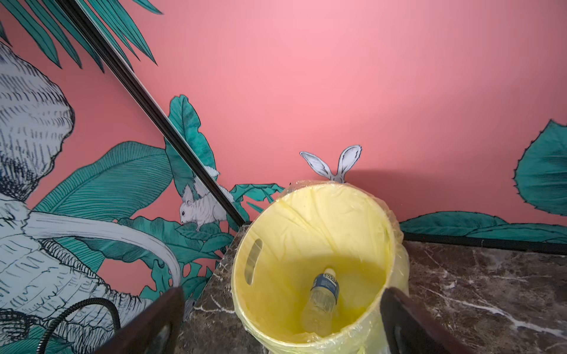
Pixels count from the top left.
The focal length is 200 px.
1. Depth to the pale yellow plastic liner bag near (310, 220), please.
42.7 cm.
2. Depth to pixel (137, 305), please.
61.4 cm.
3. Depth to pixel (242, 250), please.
37.2 cm.
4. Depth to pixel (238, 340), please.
55.4 cm.
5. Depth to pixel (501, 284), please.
40.5 cm.
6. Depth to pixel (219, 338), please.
58.1 cm.
